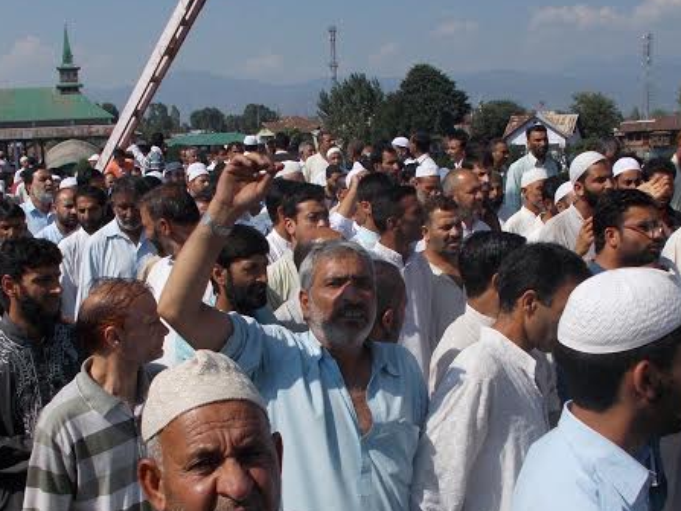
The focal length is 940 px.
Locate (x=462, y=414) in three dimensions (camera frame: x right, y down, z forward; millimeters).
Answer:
(350, 456, 2680)

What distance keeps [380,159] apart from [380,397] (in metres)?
10.2

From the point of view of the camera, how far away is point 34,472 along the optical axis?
279 cm

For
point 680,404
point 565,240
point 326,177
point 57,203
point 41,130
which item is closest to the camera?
point 680,404

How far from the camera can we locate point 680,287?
6.42 feet

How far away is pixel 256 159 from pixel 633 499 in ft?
4.83

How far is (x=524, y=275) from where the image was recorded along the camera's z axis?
293cm

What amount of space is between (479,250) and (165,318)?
4.57 feet

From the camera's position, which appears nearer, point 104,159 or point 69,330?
point 69,330

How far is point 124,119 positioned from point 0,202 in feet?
25.6

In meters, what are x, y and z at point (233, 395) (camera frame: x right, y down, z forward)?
(-0.19, 0.25, 1.65)

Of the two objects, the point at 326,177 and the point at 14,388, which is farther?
the point at 326,177

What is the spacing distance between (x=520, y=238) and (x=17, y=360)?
200 cm

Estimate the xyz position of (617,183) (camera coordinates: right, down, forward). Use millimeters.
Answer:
(2142, -549, 7303)

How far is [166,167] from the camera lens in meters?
14.9

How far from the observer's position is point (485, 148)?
13.3 meters

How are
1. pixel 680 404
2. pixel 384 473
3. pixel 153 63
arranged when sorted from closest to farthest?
pixel 680 404 < pixel 384 473 < pixel 153 63

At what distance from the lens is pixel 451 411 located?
106 inches

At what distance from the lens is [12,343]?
11.7ft

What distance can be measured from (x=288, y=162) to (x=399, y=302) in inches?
348

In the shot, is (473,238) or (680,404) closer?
(680,404)

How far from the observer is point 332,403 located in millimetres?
2696

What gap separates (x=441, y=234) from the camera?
5.05m
